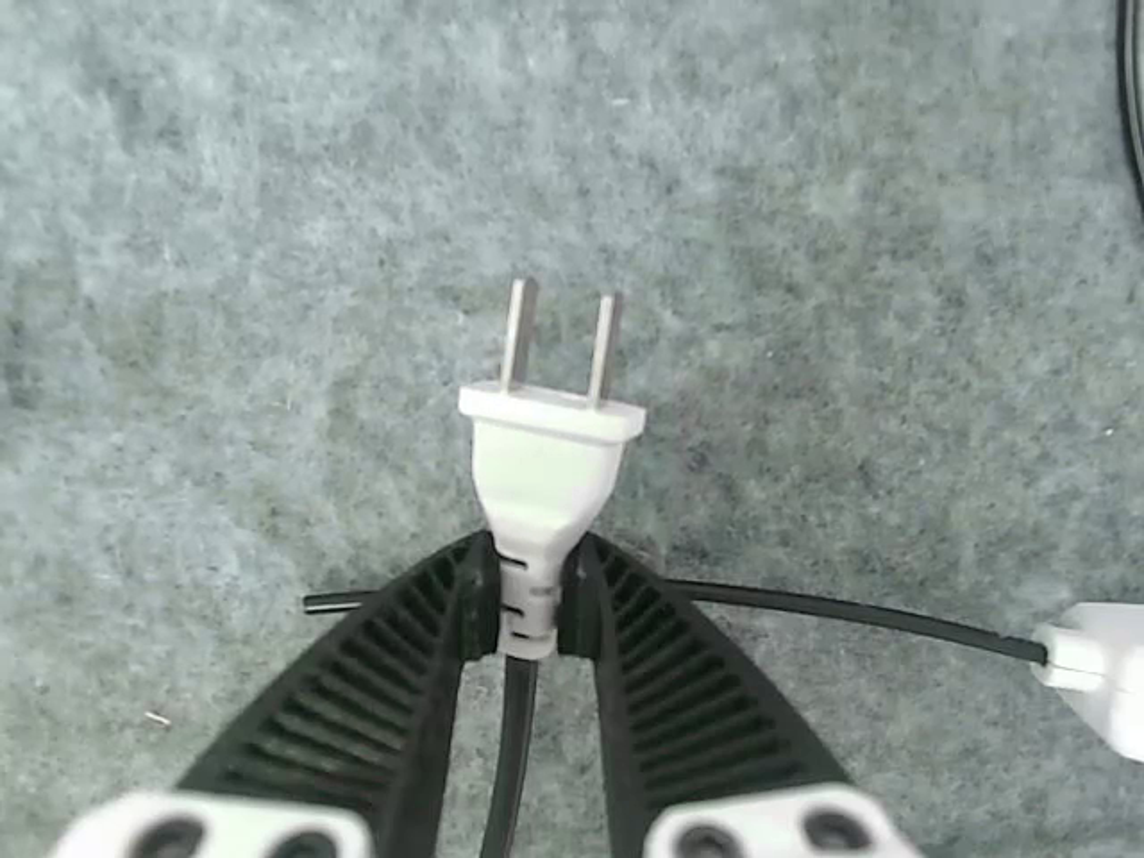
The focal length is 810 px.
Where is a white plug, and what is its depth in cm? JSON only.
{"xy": [546, 445], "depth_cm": 11.1}
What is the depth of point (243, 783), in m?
0.08
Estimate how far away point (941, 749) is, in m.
0.15
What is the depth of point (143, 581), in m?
0.14
